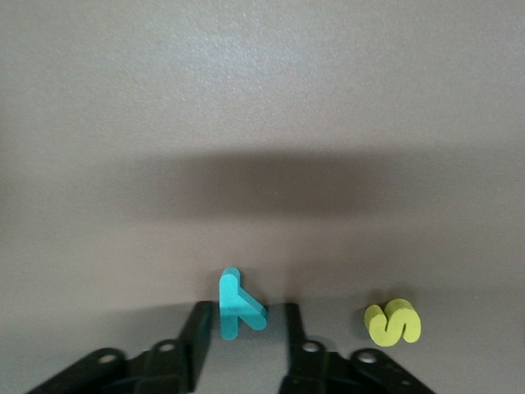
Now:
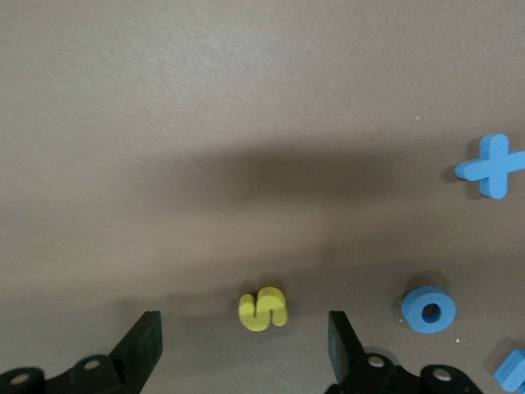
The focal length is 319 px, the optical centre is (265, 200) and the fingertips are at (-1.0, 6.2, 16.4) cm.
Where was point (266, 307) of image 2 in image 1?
[399, 321]
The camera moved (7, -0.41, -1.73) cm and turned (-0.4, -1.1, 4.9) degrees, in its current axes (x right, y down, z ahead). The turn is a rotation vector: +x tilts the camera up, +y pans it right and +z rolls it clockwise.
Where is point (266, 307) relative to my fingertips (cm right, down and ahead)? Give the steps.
In image 1: (399, 321)
Lens distortion: small
Without the rotation = (399, 321) rotated by (0.4, 1.1, -4.9) degrees = (416, 307)
Parallax in x = 416 − 266 = 150 px
Pixels from centre = 416 − 265 = 151 px
Depth = (focal length × move right − pixels from centre × move ahead) ÷ parallax = (319 × 7 − 151 × (-1.73)) ÷ 150 = (2233 − (-261.23)) ÷ 150 = 2494.23 ÷ 150 = 16.6 cm
Right of the camera = (x − centre x) × depth ÷ focal length = (266 − 265) × 16.6 ÷ 319 = 0.1 cm
Down from the camera = (y − centre y) × depth ÷ focal length = (307 − 200) × 16.6 ÷ 319 = 5.6 cm
Offset = (right, down, depth) − fingertips = (0.1, 5.6, 16.6) − (-1.0, 6.2, 16.4) = (1.1, -0.6, 0.2) cm
Would closing now pinch that exact spot? yes
